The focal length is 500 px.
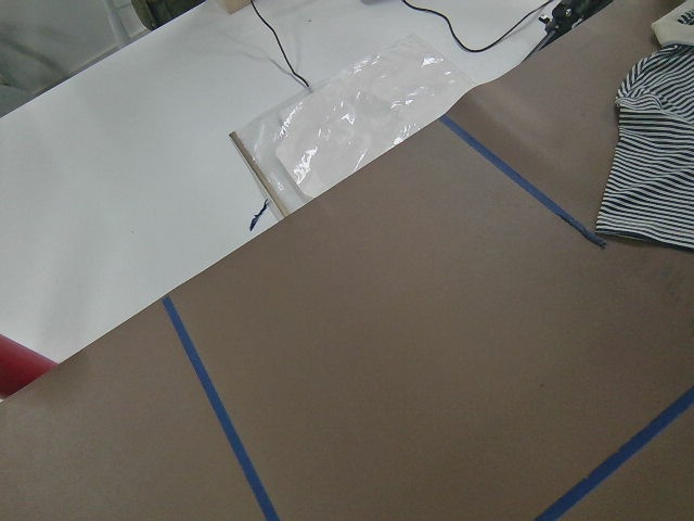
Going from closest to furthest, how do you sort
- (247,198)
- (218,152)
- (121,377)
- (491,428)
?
(491,428) → (121,377) → (247,198) → (218,152)

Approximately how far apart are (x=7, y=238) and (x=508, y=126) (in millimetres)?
782

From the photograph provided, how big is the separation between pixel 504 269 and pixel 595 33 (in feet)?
1.248

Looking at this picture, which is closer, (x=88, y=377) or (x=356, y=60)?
(x=88, y=377)

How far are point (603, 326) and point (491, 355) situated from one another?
107 millimetres

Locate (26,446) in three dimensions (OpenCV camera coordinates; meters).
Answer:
(-0.330, 0.188, 0.516)

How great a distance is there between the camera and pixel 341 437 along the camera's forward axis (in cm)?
46.5

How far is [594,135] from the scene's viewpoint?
584mm

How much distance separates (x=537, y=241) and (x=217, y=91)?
0.642 meters

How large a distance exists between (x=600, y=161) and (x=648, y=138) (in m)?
0.061

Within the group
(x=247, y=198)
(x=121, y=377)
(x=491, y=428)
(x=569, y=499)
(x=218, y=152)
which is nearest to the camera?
(x=569, y=499)

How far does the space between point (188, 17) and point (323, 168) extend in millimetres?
543

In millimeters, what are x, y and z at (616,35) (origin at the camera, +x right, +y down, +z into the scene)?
(351, -298, 656)

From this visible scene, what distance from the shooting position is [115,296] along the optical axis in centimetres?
71.8

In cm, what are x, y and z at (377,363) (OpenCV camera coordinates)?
(3.0, 9.8, 49.4)

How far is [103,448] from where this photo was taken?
1.641 ft

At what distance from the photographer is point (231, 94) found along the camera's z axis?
0.897m

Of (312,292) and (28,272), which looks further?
(28,272)

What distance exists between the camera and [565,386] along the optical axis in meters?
0.451

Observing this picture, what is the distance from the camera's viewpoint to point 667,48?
2.024 ft

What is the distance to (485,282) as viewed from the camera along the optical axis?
517mm

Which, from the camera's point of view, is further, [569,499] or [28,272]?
[28,272]

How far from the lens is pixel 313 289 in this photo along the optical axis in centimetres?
54.9
